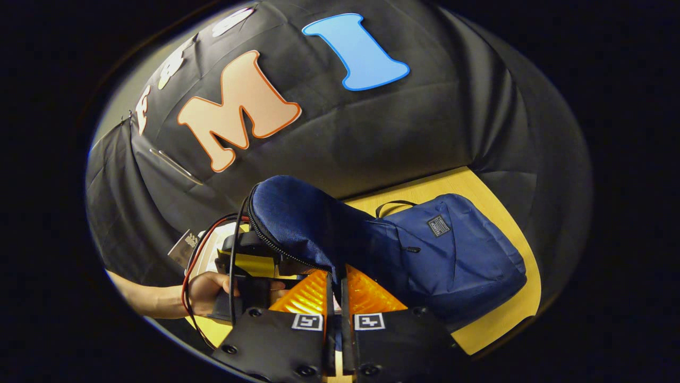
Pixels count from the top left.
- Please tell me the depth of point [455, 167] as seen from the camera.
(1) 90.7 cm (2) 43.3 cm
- (2) 43.3 cm
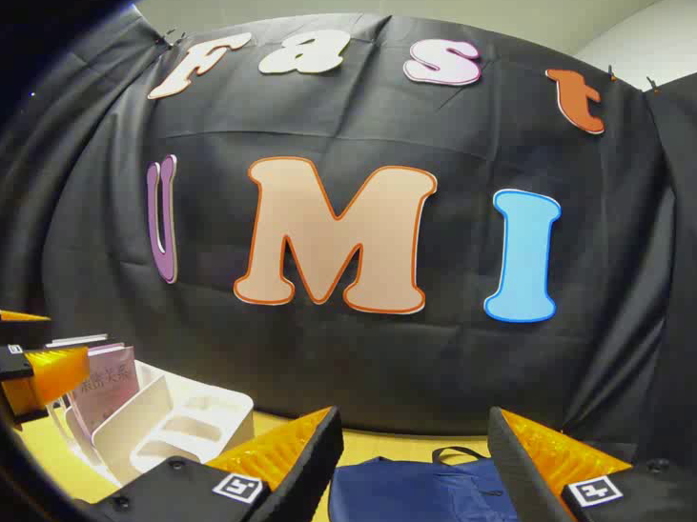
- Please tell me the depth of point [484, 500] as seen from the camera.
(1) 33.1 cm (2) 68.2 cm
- (1) 33.1 cm
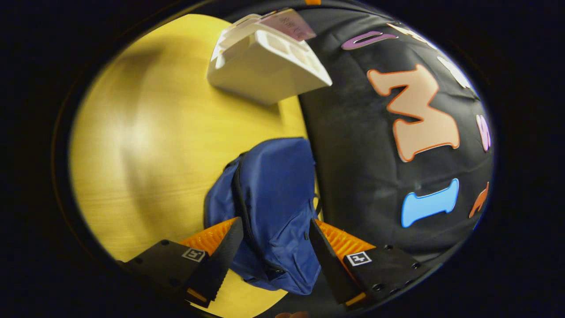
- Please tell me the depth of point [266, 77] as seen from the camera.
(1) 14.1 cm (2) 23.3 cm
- (2) 23.3 cm
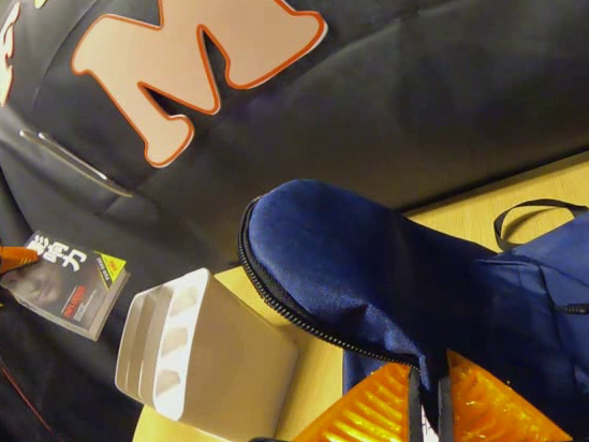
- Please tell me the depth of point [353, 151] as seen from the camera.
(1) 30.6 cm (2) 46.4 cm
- (2) 46.4 cm
